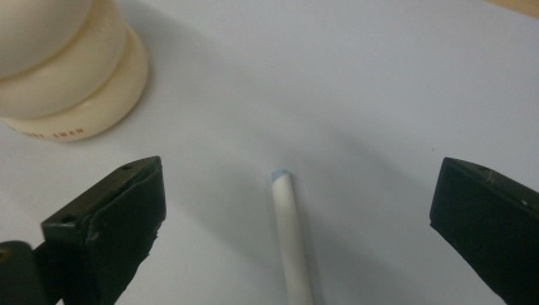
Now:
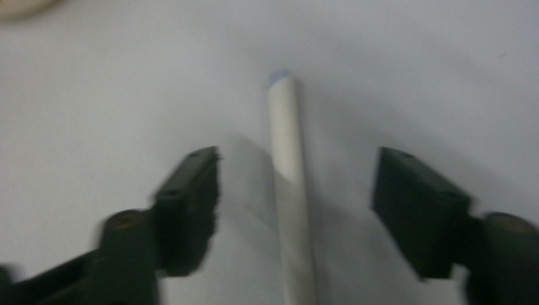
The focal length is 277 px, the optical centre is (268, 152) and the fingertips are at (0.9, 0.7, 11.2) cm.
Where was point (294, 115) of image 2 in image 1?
[292, 202]
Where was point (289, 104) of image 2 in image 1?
[288, 194]
